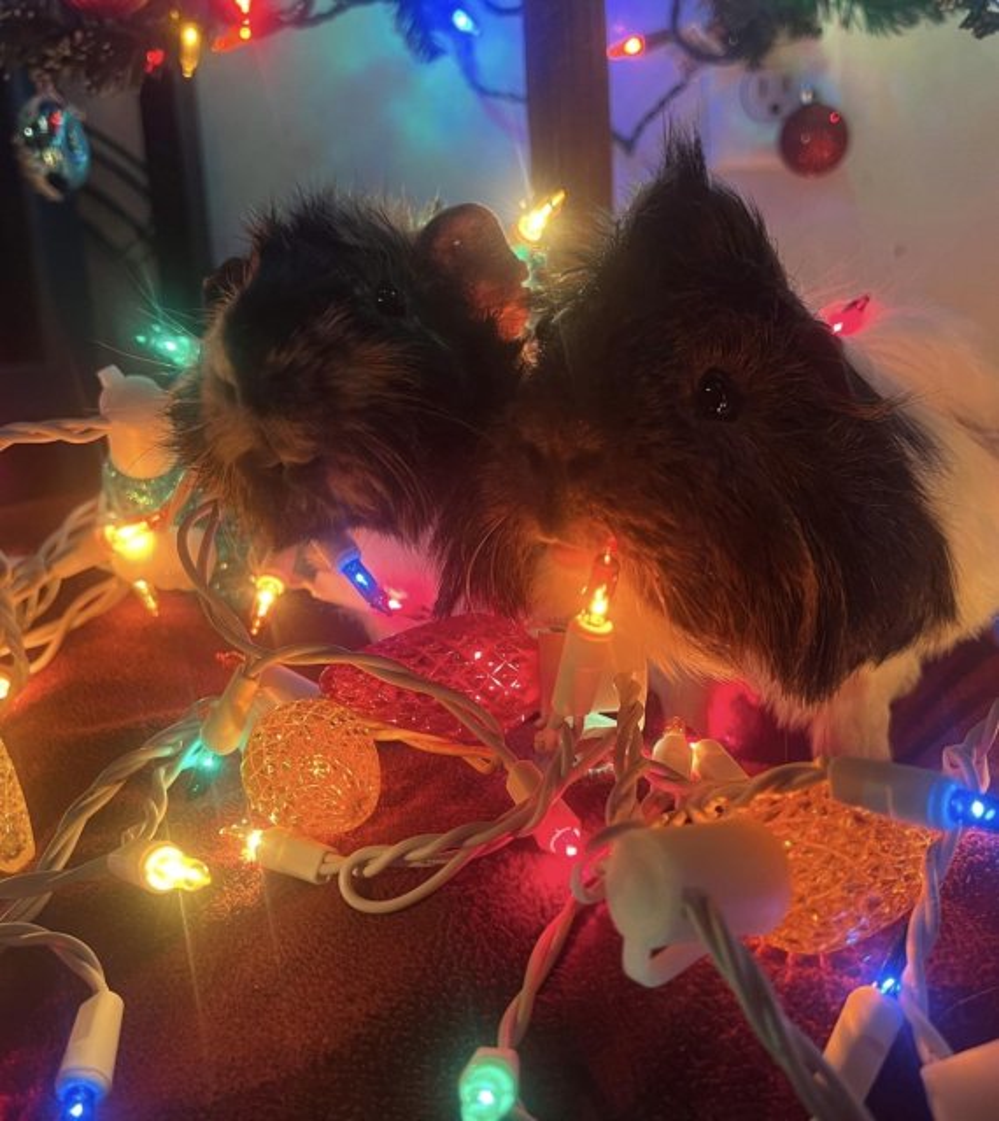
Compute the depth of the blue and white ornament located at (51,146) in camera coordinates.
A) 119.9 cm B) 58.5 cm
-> B
